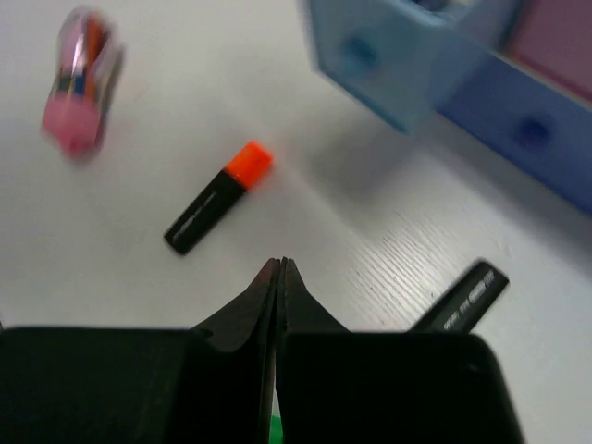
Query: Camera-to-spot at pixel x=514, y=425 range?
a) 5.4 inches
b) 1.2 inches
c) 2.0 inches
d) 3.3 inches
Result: b) 1.2 inches
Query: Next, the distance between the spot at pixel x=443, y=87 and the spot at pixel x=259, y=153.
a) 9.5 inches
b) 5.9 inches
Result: b) 5.9 inches
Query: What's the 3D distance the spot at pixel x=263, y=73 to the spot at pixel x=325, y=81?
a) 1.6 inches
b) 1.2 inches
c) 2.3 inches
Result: c) 2.3 inches
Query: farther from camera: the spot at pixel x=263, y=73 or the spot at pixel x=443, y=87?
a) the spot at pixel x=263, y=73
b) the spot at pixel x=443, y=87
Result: a) the spot at pixel x=263, y=73
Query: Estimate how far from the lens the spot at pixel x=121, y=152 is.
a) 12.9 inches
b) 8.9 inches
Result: a) 12.9 inches
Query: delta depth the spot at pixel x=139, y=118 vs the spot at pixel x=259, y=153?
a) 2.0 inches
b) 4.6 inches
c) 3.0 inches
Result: a) 2.0 inches
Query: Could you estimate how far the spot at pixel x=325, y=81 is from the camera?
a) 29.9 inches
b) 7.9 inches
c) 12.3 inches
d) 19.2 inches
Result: c) 12.3 inches
